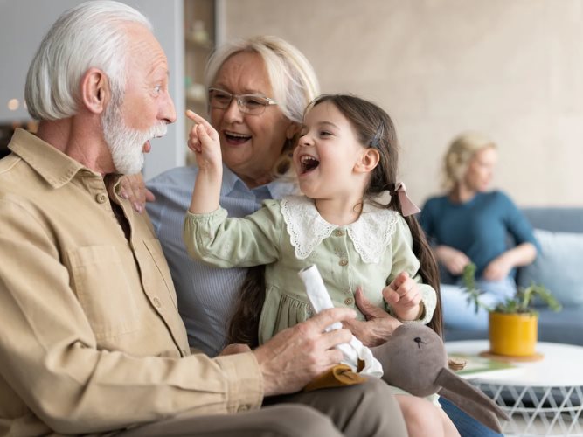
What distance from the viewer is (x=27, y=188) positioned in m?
1.37

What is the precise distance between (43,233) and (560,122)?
4429 mm

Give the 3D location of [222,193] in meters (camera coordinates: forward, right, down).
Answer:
(2.03, -0.19, -0.07)

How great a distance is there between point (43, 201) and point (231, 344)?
558 millimetres

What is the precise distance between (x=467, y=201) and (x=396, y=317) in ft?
9.12

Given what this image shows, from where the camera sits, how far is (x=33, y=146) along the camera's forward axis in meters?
1.44

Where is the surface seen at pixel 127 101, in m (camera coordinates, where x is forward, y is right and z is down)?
(1.53, -0.34, -0.24)

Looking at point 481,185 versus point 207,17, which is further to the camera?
point 207,17

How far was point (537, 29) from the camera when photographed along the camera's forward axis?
16.7 feet

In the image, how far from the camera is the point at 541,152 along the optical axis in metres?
5.09

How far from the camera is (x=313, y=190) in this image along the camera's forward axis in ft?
5.91

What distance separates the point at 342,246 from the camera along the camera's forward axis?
5.82ft

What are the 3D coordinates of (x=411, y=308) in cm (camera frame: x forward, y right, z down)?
(166, 27, 20)

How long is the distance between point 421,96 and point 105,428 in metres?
4.45

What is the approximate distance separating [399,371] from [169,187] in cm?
84

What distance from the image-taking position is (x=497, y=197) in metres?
4.29

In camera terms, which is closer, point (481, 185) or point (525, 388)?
point (525, 388)

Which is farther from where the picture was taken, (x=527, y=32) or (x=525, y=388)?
(x=527, y=32)

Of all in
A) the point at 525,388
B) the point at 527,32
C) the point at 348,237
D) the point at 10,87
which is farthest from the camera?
the point at 527,32

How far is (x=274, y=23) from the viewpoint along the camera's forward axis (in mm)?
5799

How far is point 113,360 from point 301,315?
580mm

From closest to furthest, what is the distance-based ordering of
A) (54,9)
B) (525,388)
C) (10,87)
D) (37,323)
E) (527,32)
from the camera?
(37,323)
(525,388)
(54,9)
(10,87)
(527,32)

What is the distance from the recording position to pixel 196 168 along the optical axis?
213 centimetres
